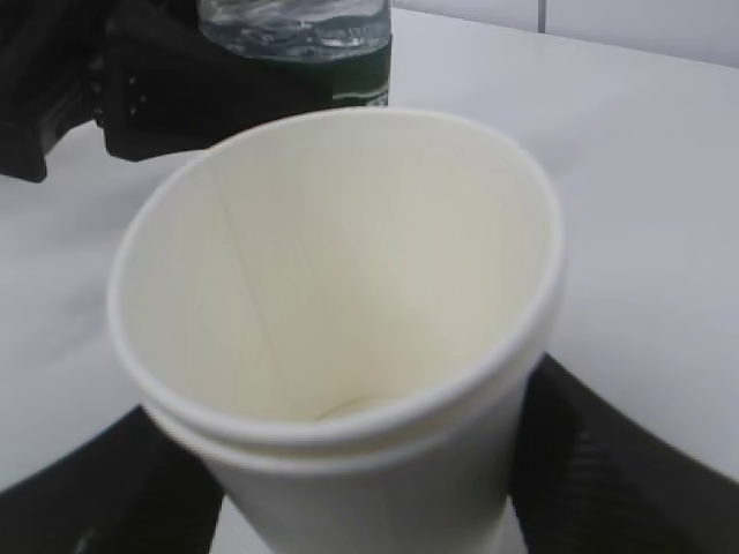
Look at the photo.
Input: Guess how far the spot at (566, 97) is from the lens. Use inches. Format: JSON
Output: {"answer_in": 14.1}
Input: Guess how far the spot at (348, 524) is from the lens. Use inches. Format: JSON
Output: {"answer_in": 3.2}
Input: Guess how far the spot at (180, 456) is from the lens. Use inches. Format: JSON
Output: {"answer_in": 3.4}
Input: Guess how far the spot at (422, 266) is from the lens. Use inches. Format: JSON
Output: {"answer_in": 5.0}
